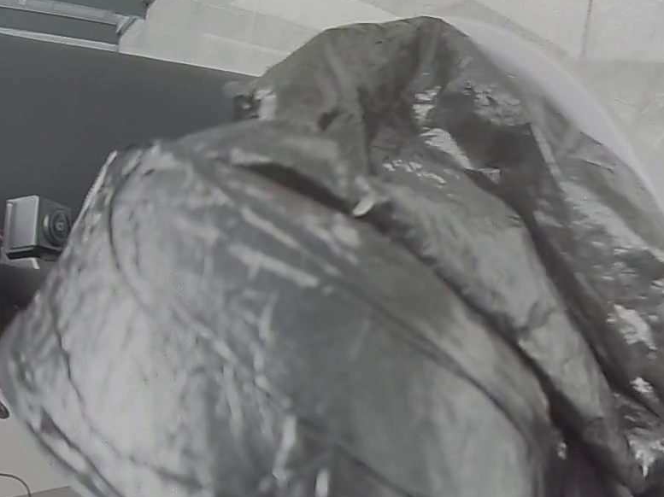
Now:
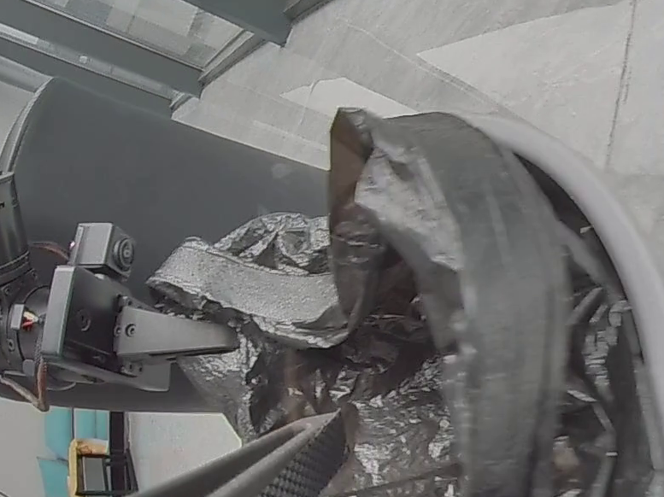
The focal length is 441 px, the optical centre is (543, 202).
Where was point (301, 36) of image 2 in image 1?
out of view
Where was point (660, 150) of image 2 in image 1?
[639, 41]
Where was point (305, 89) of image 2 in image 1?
out of view
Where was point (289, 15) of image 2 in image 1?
out of view
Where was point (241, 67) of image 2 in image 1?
out of view
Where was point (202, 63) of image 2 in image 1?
out of view
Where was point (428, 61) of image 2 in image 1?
out of view
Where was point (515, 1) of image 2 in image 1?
out of view
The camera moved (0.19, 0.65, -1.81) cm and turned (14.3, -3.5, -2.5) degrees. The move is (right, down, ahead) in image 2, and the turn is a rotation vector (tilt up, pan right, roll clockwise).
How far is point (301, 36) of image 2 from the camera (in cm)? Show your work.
In image 1: out of view, so can't triangulate
Depth: about 110.0 cm
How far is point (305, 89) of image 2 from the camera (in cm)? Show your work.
In image 1: out of view, so can't triangulate
Depth: about 95.7 cm
